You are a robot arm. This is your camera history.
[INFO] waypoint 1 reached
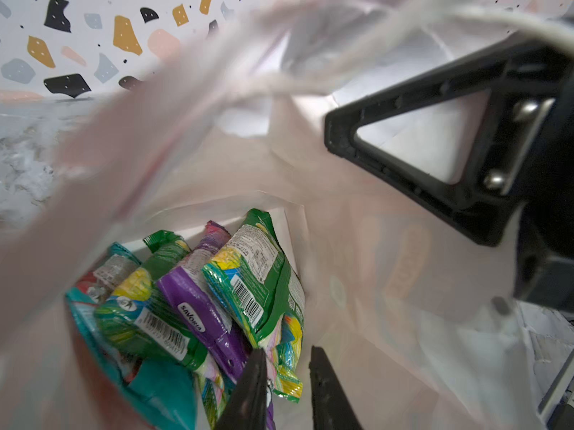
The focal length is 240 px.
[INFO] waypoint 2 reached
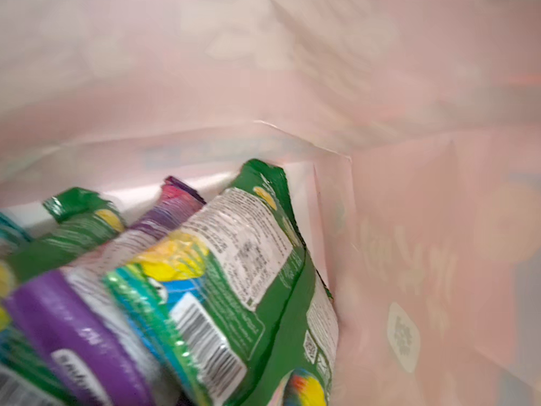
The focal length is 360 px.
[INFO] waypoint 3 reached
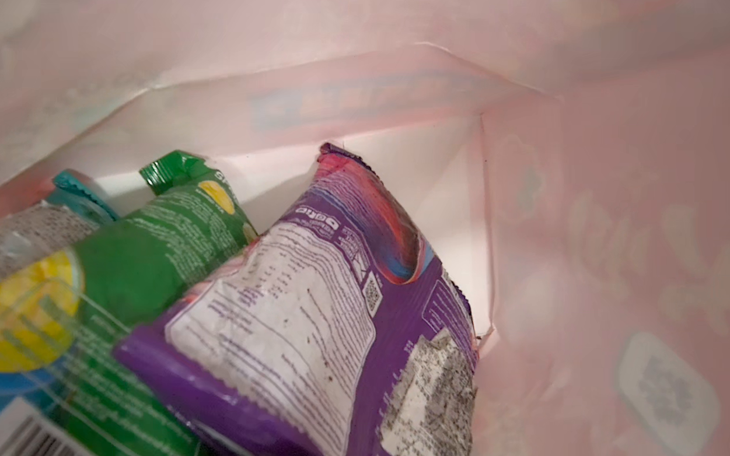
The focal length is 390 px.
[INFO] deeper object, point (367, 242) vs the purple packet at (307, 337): point (367, 242)
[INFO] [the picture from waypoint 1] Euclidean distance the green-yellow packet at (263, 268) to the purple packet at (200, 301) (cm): 5.9
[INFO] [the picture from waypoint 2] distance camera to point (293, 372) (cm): 15.7
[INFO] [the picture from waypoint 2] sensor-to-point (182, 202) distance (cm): 18.9
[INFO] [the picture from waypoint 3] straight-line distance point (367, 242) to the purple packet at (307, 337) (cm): 5.3
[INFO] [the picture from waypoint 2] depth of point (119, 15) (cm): 9.4
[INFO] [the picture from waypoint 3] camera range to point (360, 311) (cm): 13.5
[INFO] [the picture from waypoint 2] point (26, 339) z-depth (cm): 12.3
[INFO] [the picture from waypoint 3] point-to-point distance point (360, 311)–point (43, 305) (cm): 9.1
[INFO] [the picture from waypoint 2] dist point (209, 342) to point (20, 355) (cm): 6.0
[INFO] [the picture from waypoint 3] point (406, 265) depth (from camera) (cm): 17.1
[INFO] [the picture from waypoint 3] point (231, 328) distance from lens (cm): 9.4
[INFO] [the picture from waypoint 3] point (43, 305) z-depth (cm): 8.0
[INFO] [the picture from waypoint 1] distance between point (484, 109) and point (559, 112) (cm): 2.0
